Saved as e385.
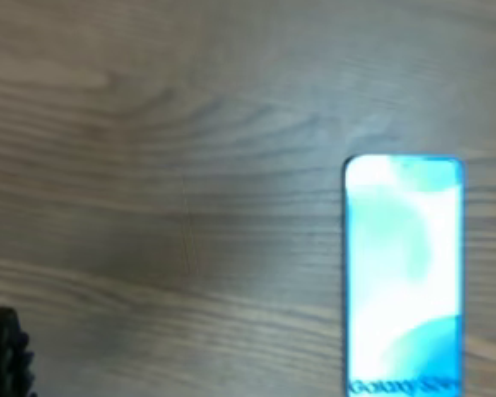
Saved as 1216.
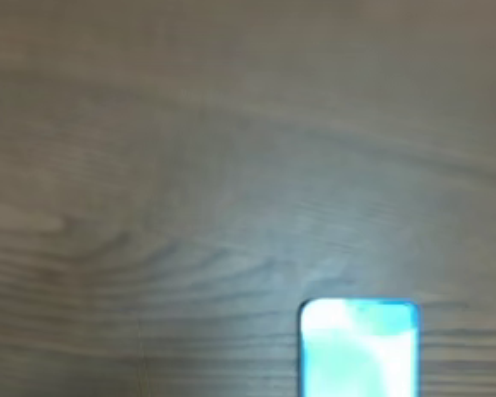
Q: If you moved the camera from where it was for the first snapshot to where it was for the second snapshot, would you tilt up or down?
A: up
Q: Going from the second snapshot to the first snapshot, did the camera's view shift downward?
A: yes
